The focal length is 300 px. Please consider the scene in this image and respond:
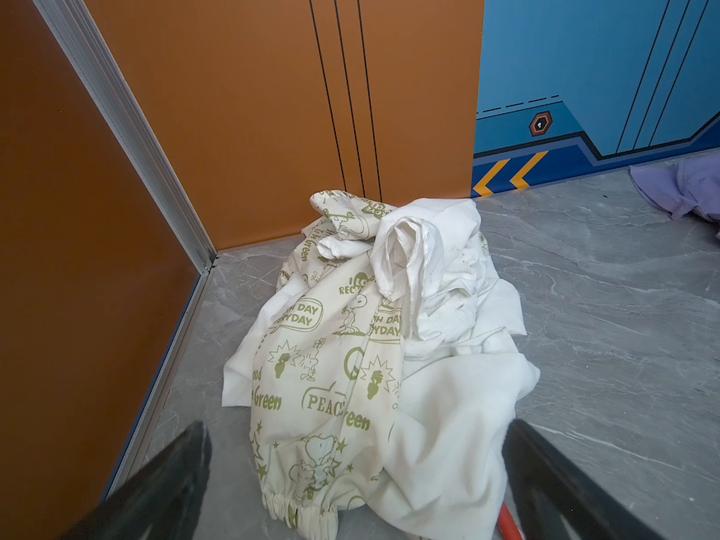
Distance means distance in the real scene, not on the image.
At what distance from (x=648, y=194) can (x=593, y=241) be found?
0.622ft

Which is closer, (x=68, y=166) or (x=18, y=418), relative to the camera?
(x=18, y=418)

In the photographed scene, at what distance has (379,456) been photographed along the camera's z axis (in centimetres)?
26.3

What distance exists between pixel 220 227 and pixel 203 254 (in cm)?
6.8

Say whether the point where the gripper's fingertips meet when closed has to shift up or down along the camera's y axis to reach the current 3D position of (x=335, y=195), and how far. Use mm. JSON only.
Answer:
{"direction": "up", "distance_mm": 139}

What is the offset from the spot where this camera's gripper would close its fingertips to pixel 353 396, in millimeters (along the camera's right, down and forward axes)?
(-5, 60, 187)

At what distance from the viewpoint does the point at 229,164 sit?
1.912ft

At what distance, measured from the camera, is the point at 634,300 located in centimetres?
40.2

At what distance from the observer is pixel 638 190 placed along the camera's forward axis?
0.57m

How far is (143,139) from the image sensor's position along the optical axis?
526mm

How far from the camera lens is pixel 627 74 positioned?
0.56 metres

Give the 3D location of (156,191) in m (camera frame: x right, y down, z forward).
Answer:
(-0.379, -0.136, 0.562)

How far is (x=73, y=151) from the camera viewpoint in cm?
41.5

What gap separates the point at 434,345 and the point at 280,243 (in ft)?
1.38

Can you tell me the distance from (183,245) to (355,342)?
1.640ft

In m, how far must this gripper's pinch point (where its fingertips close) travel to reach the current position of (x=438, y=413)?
0.20

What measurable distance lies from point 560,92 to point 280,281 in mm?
620

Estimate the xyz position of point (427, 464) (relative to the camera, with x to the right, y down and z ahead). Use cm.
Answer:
(5.4, 14.6, 24.6)

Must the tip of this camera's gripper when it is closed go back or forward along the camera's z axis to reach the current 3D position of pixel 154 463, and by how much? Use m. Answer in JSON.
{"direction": "back", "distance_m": 0.022}

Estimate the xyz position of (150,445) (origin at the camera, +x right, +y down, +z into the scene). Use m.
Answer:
(-0.253, 0.198, 0.369)

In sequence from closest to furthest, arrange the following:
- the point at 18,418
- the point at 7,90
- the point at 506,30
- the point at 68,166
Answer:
the point at 18,418
the point at 7,90
the point at 68,166
the point at 506,30

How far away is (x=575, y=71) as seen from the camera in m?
0.55

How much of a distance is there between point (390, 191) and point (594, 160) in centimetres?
45.9

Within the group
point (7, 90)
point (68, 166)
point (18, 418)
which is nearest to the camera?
point (18, 418)

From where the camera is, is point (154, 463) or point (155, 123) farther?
point (155, 123)

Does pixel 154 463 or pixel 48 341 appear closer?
pixel 154 463

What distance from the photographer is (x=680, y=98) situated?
60.2 cm
